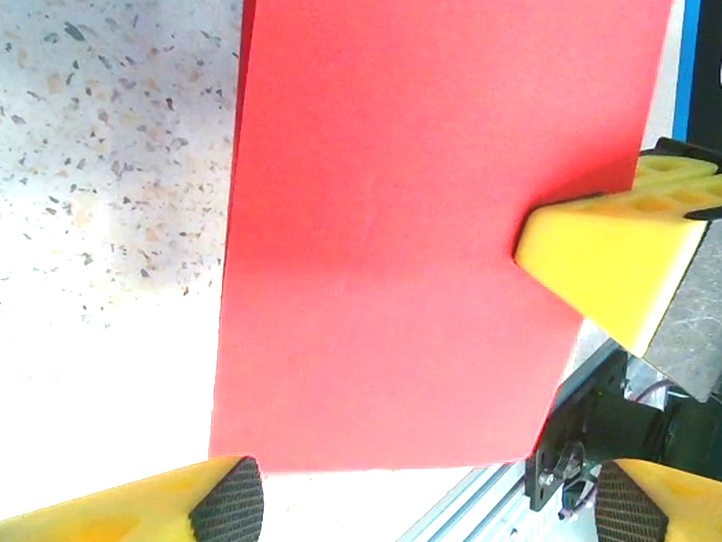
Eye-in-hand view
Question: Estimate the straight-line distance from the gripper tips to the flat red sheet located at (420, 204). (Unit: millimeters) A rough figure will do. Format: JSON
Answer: {"estimate_mm": 58}

